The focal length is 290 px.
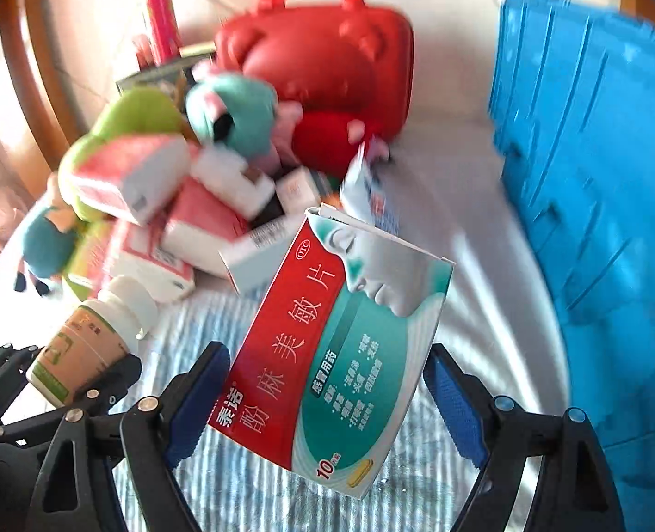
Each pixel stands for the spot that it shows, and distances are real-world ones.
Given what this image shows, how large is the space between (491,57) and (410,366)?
25.96 inches

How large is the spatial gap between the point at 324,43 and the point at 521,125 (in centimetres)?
26.2

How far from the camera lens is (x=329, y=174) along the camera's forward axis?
33.5cm

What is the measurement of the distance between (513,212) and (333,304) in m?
0.35

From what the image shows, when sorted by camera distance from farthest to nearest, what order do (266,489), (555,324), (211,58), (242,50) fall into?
1. (211,58)
2. (242,50)
3. (555,324)
4. (266,489)

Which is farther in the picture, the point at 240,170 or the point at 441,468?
the point at 240,170

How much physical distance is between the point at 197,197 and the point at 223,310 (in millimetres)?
115

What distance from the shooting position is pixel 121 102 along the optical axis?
25.8cm

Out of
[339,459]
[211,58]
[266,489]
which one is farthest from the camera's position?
[211,58]

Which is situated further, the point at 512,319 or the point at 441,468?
the point at 512,319

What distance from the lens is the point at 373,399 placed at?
0.10 metres

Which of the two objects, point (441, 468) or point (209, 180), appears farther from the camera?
point (209, 180)

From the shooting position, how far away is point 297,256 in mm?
120

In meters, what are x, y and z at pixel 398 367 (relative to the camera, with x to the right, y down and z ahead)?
(0.027, 0.039, 0.102)

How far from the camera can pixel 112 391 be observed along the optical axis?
10.7 cm

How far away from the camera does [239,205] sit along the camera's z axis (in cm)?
26.1

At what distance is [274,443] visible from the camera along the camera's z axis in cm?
9.3

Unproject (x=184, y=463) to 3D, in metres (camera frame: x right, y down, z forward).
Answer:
(-0.122, 0.169, 0.177)

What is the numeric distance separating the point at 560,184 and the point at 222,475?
14.59 inches

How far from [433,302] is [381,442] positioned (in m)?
0.06

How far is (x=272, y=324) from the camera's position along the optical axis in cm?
11.0

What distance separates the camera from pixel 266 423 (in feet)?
0.32

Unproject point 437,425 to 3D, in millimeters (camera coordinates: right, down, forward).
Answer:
(91, 131, 195)
